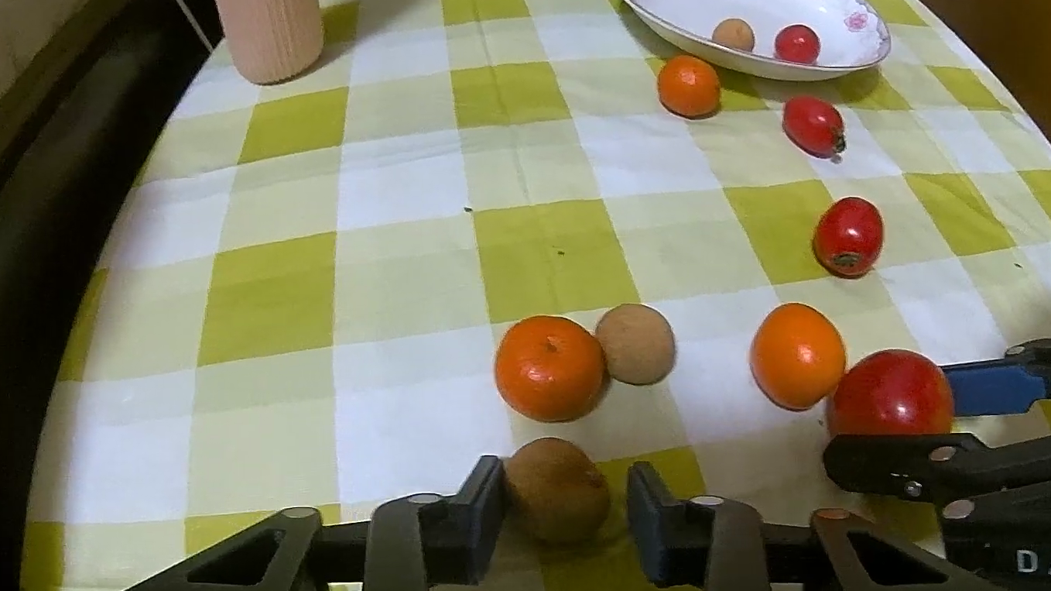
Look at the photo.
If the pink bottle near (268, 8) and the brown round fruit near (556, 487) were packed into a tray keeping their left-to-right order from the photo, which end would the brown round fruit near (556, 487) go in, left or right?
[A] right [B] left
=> A
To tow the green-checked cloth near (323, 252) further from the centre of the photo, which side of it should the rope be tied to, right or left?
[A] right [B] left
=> B
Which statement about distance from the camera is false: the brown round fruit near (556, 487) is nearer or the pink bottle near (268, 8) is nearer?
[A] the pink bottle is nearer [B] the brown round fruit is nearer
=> A
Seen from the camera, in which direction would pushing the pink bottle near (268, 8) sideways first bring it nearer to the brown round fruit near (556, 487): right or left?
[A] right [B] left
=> A
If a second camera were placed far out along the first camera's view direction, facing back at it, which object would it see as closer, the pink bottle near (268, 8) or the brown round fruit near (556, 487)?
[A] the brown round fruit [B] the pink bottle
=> B
